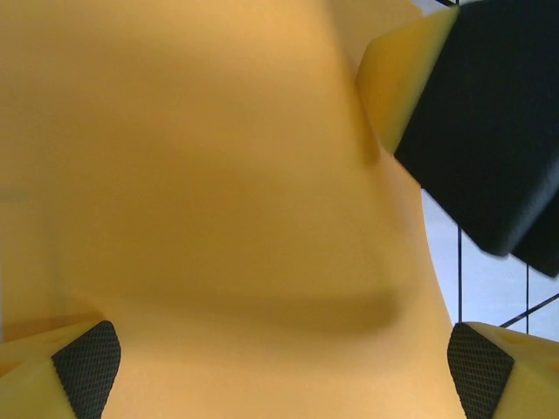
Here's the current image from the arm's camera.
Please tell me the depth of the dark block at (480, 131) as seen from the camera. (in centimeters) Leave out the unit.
7.6
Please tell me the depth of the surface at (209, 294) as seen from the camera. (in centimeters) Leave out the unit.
11.3
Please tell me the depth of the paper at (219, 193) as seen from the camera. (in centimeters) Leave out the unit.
11.4
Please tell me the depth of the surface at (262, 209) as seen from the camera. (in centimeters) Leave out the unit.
12.3
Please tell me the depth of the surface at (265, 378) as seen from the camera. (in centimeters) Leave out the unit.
12.7
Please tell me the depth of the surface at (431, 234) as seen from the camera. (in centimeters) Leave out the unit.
18.4
